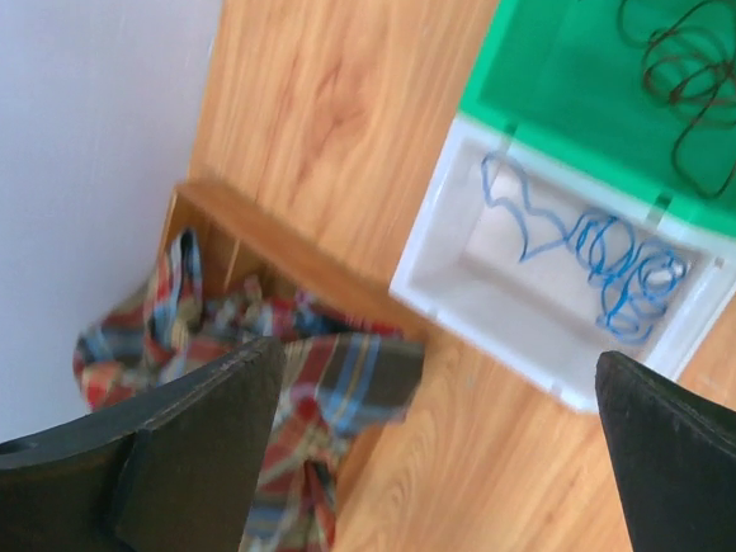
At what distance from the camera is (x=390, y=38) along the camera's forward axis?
1.353 ft

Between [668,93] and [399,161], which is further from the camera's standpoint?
[399,161]

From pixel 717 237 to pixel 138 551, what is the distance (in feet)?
0.92

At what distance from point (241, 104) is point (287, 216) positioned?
10.8 centimetres

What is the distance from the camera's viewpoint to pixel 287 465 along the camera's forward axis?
379mm

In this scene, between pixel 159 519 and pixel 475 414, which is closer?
pixel 159 519

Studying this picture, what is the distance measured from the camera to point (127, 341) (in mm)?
498

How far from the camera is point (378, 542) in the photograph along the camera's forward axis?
52.0cm

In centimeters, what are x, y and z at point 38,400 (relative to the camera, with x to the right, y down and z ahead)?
(-32.1, 12.3, 58.0)

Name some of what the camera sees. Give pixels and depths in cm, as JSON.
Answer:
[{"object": "white bin", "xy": [440, 272], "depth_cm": 38.9}, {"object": "green bin", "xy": [539, 65], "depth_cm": 34.1}]

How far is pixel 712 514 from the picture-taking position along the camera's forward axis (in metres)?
0.08

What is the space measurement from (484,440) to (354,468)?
0.400 feet

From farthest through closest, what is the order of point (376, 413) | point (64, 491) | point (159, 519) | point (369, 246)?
point (369, 246) > point (376, 413) > point (159, 519) > point (64, 491)

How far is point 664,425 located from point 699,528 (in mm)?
19

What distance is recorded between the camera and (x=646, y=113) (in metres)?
0.32

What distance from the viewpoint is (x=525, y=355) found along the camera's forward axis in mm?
321

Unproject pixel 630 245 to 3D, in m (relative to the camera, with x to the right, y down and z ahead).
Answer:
(0.170, -0.020, 0.336)

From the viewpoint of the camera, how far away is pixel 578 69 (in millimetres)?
336
